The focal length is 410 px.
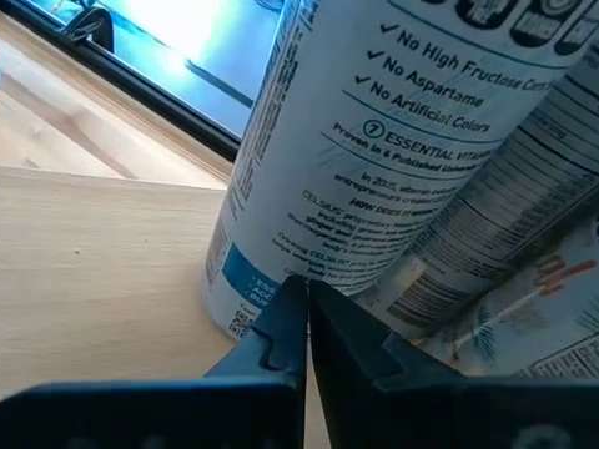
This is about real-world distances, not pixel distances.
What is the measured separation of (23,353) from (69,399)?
4.67 inches

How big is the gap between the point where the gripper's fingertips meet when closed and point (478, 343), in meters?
0.054

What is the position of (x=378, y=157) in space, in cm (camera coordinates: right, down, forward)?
(1.7, -1.4, 8.7)

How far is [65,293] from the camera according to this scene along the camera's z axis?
0.142 metres

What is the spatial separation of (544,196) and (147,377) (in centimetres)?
13.4

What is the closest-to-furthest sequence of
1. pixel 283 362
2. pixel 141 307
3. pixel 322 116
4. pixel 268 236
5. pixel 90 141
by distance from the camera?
1. pixel 283 362
2. pixel 322 116
3. pixel 268 236
4. pixel 141 307
5. pixel 90 141

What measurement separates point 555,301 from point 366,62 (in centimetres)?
7.5

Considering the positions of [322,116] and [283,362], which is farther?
[322,116]

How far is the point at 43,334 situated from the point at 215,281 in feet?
0.197

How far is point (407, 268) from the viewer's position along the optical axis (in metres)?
0.149

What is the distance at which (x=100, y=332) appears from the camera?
0.138 meters

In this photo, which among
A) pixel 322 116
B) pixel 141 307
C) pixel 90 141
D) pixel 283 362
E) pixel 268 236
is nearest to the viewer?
pixel 283 362

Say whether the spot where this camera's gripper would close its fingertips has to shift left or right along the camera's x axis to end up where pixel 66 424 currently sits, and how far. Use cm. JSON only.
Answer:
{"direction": "left", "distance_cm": 2.5}

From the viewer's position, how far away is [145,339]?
142 millimetres

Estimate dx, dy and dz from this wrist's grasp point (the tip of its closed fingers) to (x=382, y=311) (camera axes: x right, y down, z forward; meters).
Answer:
(0.029, 0.017, 0.057)

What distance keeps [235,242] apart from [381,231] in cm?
4.5

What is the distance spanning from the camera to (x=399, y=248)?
116 millimetres

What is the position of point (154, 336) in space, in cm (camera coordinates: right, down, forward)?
(-5.3, 4.1, 14.4)

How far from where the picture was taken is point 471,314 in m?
0.137

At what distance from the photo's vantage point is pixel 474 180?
0.120m

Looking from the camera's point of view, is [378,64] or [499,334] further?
[499,334]

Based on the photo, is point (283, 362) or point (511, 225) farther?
point (511, 225)

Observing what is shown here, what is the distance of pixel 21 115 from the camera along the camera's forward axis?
37.1cm

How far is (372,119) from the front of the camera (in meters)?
0.082

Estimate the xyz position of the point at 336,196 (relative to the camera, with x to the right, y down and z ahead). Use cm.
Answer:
(0.8, -0.7, 9.5)

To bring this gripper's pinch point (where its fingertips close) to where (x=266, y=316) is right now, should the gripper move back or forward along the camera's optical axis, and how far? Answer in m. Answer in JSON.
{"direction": "back", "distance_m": 0.029}

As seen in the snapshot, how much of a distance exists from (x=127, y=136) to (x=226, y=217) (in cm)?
32.5
